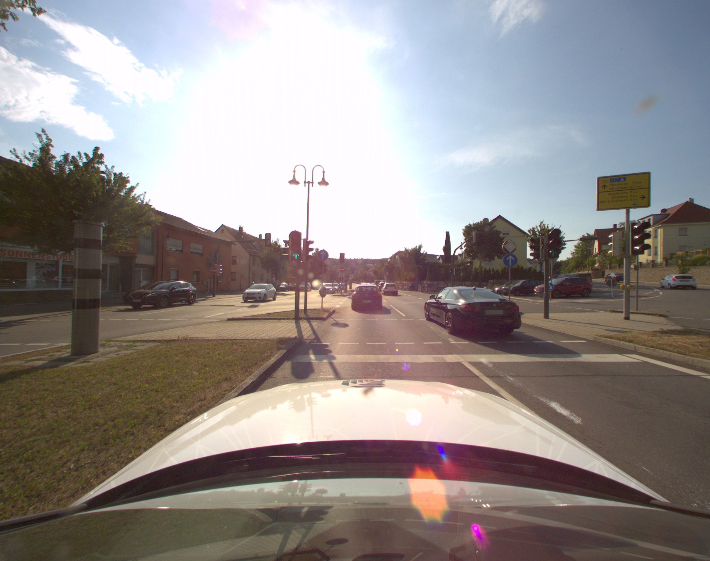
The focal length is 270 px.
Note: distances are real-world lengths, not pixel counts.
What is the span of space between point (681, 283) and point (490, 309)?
109 ft

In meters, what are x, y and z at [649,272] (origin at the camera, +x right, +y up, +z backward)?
(44.18, 0.90, -40.57)

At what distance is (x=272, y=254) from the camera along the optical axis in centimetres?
4278

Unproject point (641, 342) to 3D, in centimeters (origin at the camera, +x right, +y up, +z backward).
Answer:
(618, -138, -583)

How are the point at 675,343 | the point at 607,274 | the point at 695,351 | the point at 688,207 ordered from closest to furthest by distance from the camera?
the point at 695,351 < the point at 675,343 < the point at 688,207 < the point at 607,274

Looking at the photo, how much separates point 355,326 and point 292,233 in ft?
19.2

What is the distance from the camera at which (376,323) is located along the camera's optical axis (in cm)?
975

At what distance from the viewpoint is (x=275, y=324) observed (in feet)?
31.1

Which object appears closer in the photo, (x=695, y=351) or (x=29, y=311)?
(x=695, y=351)

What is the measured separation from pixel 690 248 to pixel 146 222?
65488 millimetres

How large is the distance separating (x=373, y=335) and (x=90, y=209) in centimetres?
1607

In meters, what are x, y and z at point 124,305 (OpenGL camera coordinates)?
(-15.32, -1.71, -17.29)

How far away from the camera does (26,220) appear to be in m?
12.3

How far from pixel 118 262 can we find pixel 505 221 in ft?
185

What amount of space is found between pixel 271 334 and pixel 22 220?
1427cm

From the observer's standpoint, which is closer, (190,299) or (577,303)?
(577,303)

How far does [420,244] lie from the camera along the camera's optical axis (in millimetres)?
42813

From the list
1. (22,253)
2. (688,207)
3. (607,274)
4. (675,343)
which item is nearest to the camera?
(675,343)

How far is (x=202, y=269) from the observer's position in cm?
3189

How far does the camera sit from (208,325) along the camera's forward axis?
969cm

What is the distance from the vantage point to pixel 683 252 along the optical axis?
36915 mm

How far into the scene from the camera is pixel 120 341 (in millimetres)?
6393

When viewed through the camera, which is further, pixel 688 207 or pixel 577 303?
pixel 688 207
